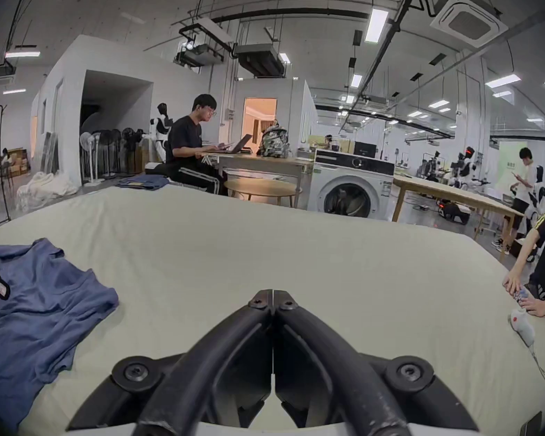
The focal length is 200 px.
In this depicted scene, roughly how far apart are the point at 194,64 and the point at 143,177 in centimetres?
599.4

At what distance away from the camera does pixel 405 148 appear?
6.523 m

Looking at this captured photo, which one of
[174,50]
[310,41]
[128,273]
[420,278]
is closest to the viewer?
[128,273]

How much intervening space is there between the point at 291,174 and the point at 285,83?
5431 mm

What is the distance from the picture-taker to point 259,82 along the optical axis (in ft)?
17.993

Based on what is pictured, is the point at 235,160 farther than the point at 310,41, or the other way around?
the point at 310,41

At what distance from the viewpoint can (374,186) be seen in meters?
1.253

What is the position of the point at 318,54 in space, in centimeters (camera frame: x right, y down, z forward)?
(191.0, -672.3, 613.5)

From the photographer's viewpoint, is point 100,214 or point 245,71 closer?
point 100,214

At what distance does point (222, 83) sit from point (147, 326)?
6.624 m

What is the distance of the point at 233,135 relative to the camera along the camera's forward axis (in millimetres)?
6296

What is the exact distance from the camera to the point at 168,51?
3.918 m

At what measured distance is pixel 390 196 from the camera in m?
1.281

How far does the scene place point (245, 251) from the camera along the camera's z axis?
1.718 feet

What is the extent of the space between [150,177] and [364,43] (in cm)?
807.9

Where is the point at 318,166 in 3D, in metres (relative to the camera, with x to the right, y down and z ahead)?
(0.318, -0.358, 1.313)

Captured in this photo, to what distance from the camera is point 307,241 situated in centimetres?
61.0

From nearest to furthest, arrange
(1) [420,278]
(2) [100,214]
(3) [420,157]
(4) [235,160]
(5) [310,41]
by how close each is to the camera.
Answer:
(1) [420,278] < (2) [100,214] < (4) [235,160] < (5) [310,41] < (3) [420,157]

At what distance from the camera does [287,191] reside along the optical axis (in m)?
1.728

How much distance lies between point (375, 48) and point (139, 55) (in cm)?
765.5

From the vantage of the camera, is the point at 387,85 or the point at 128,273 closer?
the point at 128,273

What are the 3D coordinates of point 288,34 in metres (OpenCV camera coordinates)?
(0.588, -6.425, 4.888)

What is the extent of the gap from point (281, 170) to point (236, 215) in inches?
36.48
